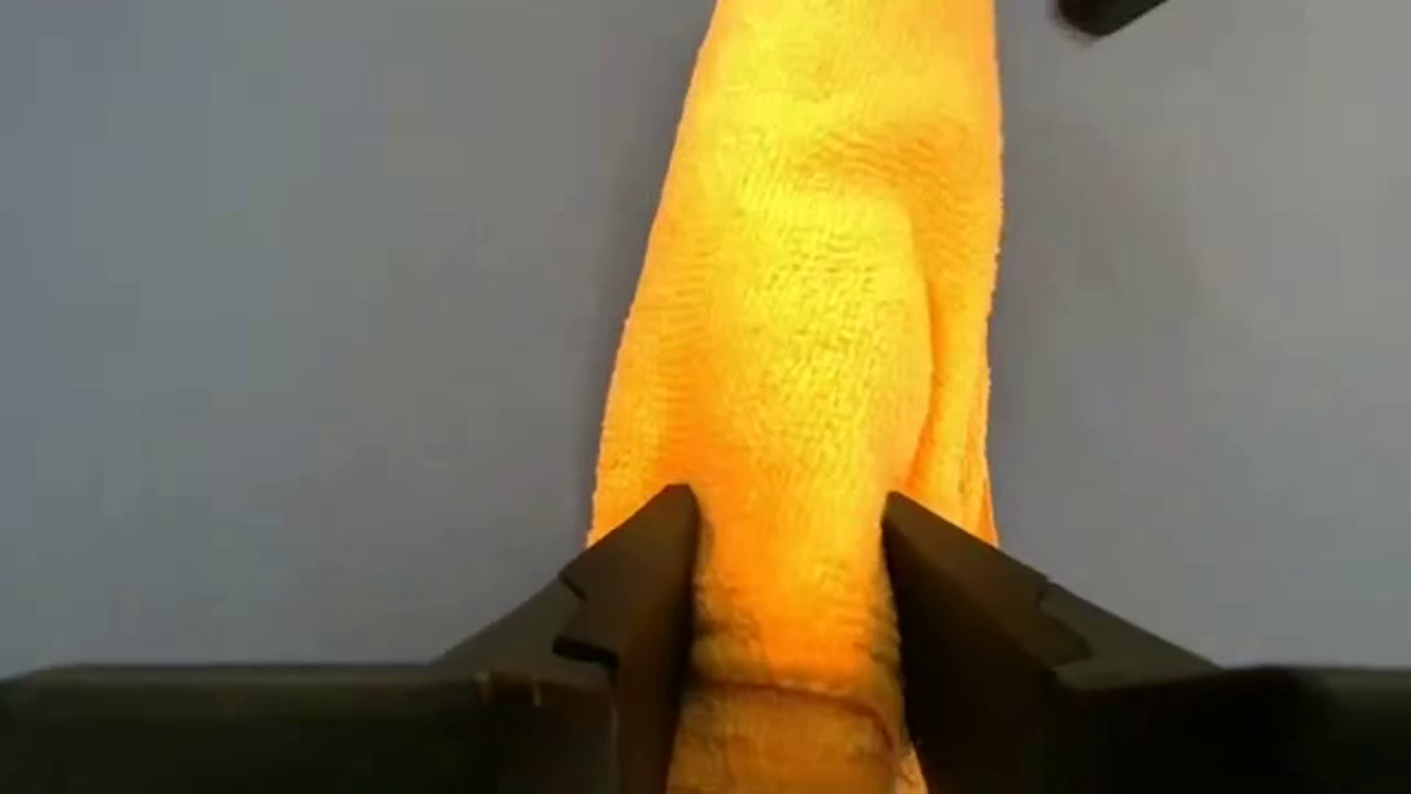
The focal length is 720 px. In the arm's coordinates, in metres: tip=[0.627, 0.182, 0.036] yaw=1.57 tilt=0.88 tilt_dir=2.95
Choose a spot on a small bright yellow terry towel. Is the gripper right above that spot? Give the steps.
Small bright yellow terry towel: at (801, 389)
Where the gripper would land: (782, 522)
Error right in the image: about -0.003 m
Error up in the image: about 0.011 m
Image right, in the arm's axes = (cos(yaw), sin(yaw)) = (cos(1.57), sin(1.57)) = (0.001, 1.000)
Image up, in the arm's axes = (-sin(yaw), cos(yaw)) = (-1.000, 0.001)
Move = error right * image right + error up * image up = -0.003 * (0.001, 1.000) + 0.011 * (-1.000, 0.001) = (-0.011, -0.003) m
Target = tip + move = (0.627, 0.182) + (-0.011, -0.003) = (0.616, 0.179) m
Distance to move = sqrt((-0.011)^2 + (-0.003)^2) = 0.011 m
Lined up (within 0.02 m)? 0.011 < 0.02, so yes
